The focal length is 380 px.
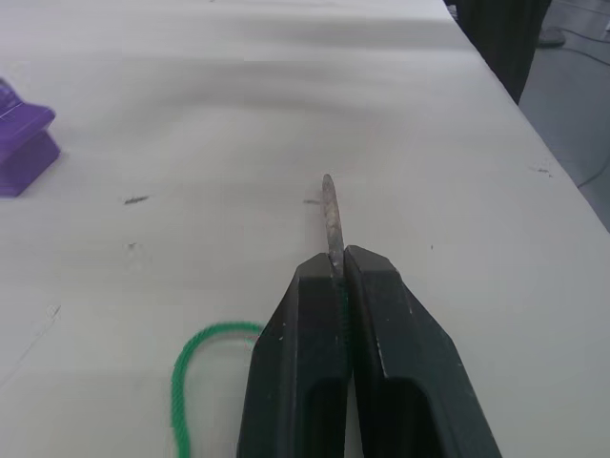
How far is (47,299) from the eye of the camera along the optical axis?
3.91 inches

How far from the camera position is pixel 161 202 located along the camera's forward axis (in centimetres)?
12.8

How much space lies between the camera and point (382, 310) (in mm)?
68

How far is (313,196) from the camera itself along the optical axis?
12.9 centimetres

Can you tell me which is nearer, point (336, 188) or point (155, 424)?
point (155, 424)

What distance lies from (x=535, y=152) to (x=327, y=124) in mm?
90

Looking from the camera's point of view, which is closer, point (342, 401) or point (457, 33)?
point (342, 401)

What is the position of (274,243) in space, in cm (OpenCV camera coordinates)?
(-0.9, 0.5, 11.4)

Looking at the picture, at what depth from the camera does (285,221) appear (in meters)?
0.12

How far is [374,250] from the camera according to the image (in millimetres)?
115

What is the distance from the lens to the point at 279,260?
0.359 feet

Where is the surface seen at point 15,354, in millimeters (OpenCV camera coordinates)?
(-69, 30, 89)

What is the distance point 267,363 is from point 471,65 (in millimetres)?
232

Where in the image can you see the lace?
(179, 374)

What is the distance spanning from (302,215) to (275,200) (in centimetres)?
1.2

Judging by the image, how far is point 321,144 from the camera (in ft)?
0.51

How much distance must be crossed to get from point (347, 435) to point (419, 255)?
0.190 ft

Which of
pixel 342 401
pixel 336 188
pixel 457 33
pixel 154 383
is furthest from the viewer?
pixel 457 33
